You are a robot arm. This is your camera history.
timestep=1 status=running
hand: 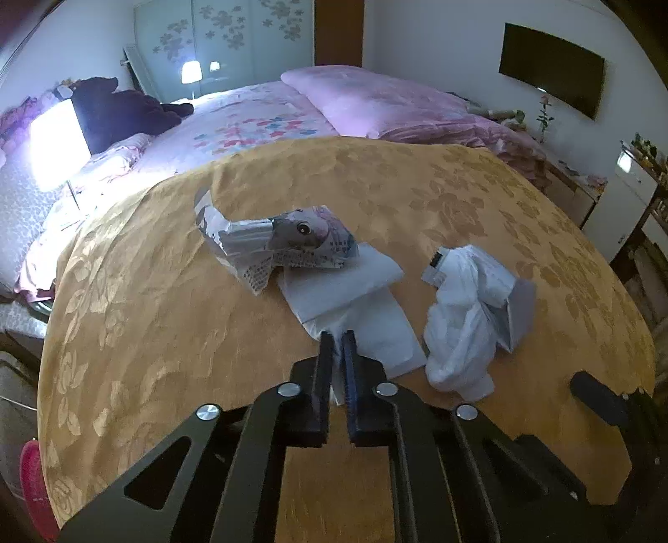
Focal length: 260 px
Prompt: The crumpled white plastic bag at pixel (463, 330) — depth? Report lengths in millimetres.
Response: 110

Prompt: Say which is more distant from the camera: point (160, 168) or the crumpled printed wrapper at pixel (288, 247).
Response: point (160, 168)

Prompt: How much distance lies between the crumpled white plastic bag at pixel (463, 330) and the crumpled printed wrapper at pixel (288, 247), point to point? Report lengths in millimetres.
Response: 93

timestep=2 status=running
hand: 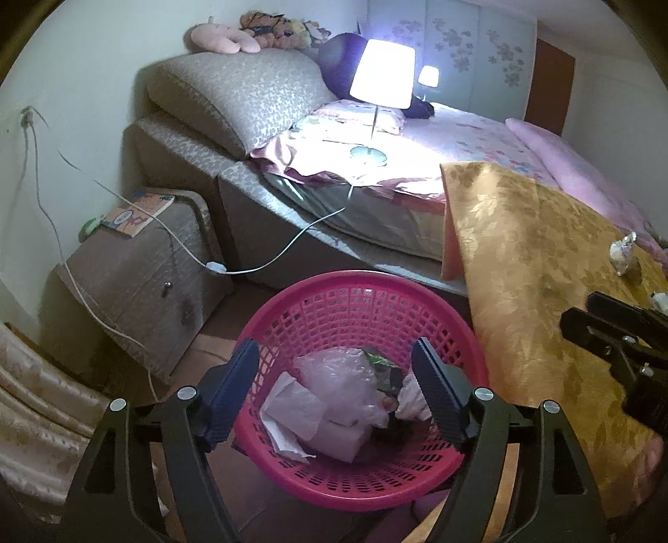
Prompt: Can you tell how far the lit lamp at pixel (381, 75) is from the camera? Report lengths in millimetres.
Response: 484

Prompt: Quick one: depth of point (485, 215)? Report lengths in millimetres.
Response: 264

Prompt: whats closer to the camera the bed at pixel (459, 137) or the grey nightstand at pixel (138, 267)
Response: grey nightstand

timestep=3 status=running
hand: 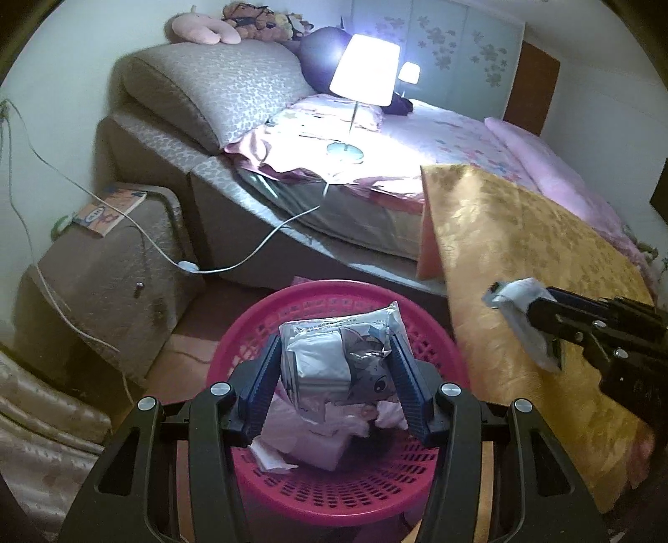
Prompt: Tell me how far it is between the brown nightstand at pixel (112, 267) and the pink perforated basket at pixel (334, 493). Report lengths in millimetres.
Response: 629

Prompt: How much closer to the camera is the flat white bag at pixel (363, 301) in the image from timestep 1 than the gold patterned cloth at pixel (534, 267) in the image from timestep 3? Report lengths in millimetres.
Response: 66

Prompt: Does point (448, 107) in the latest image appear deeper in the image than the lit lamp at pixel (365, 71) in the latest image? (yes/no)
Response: yes

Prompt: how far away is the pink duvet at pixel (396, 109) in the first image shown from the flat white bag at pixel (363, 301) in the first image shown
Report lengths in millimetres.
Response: 624

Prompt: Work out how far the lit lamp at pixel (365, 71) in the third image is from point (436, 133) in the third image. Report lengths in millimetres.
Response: 705

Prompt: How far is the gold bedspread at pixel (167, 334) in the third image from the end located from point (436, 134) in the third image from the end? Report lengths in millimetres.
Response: 643

